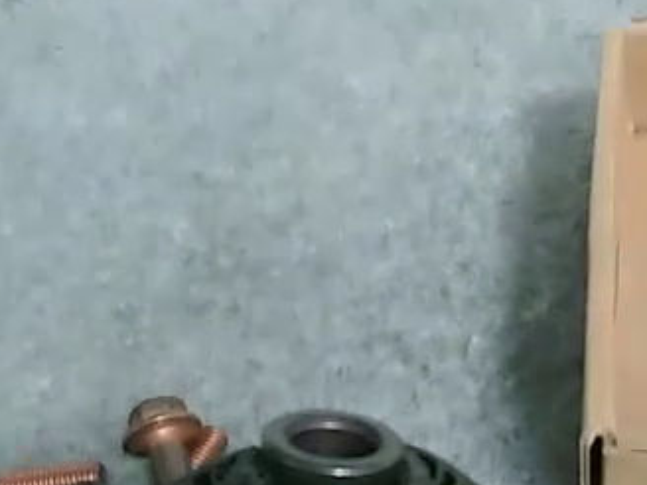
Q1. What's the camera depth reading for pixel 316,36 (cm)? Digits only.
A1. 38.3

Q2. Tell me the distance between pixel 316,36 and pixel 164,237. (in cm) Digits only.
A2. 12.4

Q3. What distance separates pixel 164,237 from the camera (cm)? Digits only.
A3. 30.9

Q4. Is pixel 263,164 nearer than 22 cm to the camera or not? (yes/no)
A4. No.

